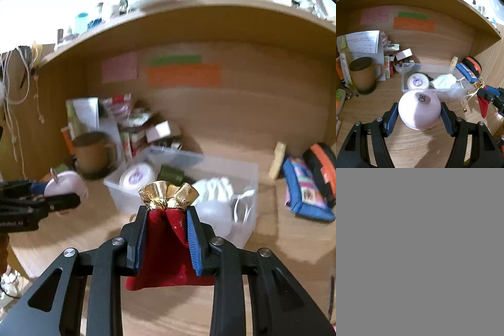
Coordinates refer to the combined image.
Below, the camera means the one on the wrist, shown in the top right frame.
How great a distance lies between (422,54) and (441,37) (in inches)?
5.99

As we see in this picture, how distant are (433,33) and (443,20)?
0.329 feet

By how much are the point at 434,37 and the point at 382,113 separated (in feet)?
1.382

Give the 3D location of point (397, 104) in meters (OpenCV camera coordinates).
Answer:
(-0.032, 0.030, 0.108)

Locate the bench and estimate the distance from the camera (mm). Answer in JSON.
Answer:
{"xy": [406, 142], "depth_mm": 159}

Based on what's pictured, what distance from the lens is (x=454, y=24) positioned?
1.086ft

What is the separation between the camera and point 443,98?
26.1 cm

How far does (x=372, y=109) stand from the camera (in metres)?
0.209

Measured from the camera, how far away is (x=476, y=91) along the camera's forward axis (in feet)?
0.452

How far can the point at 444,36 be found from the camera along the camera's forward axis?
1.236ft

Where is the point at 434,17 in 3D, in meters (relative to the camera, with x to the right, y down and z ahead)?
(0.075, -0.336, 0.293)

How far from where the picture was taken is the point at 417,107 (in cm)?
9.1

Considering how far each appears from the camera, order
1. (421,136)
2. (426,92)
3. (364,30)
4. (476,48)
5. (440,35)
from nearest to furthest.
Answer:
(426,92)
(421,136)
(364,30)
(440,35)
(476,48)

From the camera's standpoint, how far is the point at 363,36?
6.23 inches

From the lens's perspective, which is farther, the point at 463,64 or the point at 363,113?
the point at 463,64

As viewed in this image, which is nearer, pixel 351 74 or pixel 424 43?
pixel 351 74

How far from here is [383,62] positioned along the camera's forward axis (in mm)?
273

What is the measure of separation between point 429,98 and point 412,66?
24.9 cm
